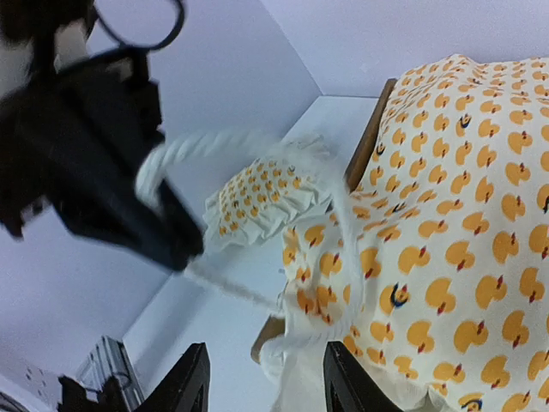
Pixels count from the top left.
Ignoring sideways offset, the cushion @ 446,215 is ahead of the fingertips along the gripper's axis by 2.5 in.
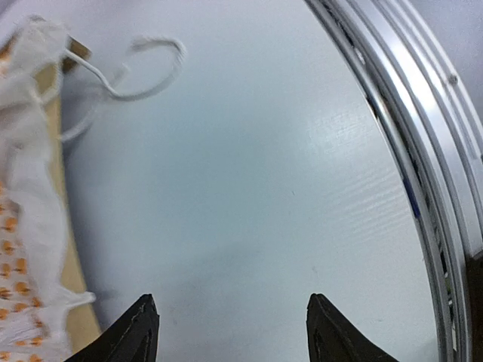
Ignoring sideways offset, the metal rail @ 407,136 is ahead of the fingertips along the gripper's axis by 5.7 in.
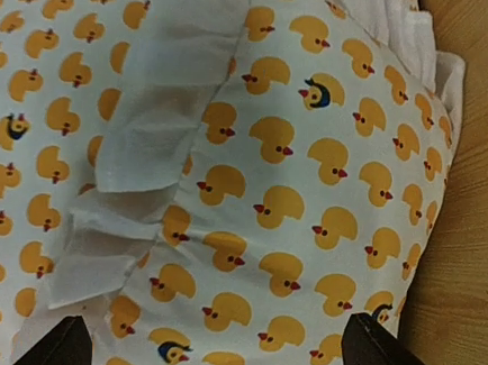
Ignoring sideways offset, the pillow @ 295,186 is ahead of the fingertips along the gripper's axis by 2.3 in.
